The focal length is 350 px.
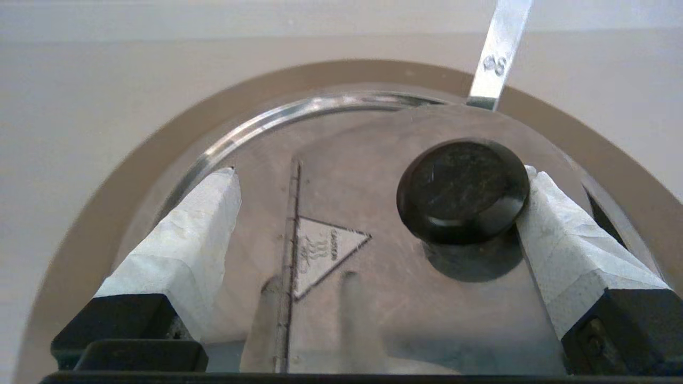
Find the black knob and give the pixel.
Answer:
[461, 187]

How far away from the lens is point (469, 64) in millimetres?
275
